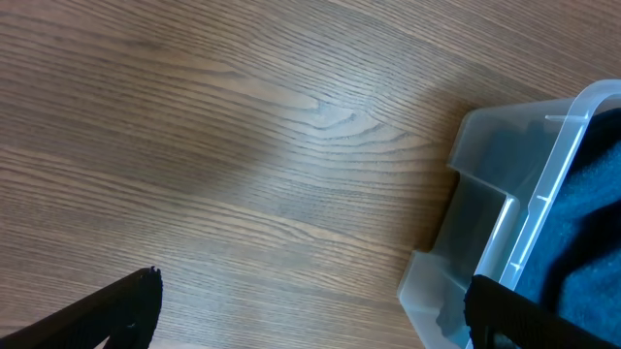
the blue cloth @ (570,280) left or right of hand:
right
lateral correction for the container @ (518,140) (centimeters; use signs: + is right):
16.9
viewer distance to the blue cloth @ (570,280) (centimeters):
23.8
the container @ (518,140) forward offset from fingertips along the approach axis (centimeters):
17.3
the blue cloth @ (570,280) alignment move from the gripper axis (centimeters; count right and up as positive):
(19.7, -10.5)
